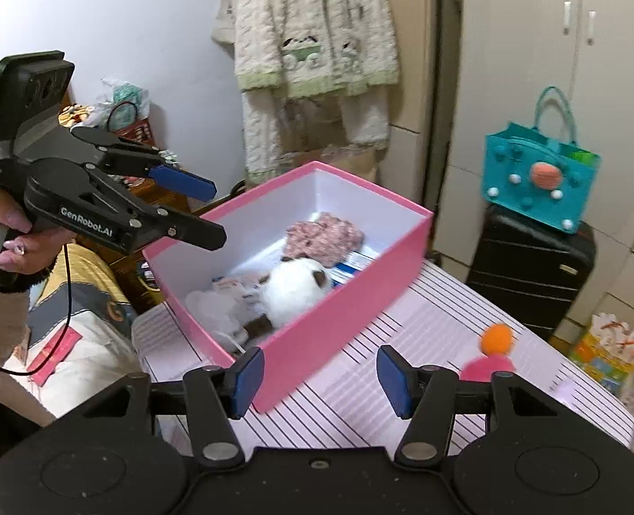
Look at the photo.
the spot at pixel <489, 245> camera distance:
86 centimetres.
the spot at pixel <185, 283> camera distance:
42 centimetres.
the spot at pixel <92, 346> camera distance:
66 centimetres.
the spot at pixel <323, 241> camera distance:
43 centimetres.
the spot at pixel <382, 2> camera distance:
86 centimetres.
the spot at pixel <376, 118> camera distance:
122 centimetres.
